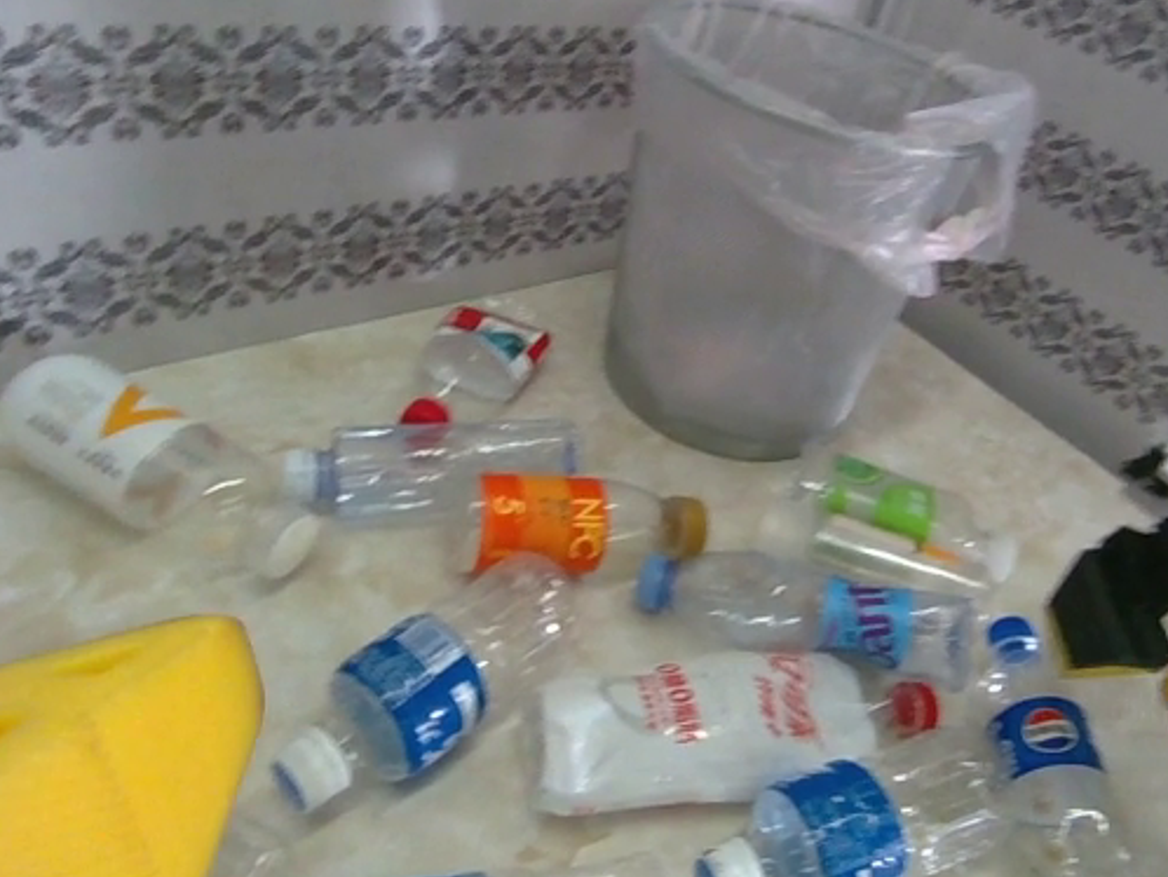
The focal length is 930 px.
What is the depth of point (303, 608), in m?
0.508
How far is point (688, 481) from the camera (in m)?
0.675
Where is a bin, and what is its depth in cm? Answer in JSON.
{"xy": [796, 209], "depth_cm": 55.6}
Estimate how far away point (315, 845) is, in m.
0.412
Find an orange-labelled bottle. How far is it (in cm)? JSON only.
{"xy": [549, 528], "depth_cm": 53.4}
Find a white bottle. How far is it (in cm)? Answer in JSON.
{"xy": [725, 725], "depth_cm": 46.7}
